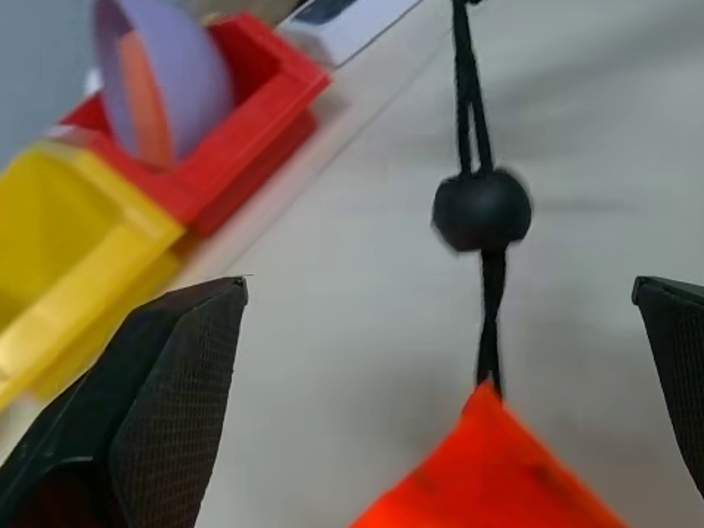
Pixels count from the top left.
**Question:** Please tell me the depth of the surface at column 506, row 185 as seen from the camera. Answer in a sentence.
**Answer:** The depth of the surface at column 506, row 185 is 106 mm.

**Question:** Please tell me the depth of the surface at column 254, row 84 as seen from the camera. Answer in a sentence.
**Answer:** The depth of the surface at column 254, row 84 is 367 mm.

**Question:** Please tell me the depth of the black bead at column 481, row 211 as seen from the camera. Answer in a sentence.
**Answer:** The depth of the black bead at column 481, row 211 is 106 mm.

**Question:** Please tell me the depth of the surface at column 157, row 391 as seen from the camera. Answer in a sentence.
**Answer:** The depth of the surface at column 157, row 391 is 68 mm.

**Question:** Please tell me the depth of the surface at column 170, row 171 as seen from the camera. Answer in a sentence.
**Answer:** The depth of the surface at column 170, row 171 is 312 mm.

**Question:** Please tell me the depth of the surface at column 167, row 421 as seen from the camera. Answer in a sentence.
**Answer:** The depth of the surface at column 167, row 421 is 70 mm.

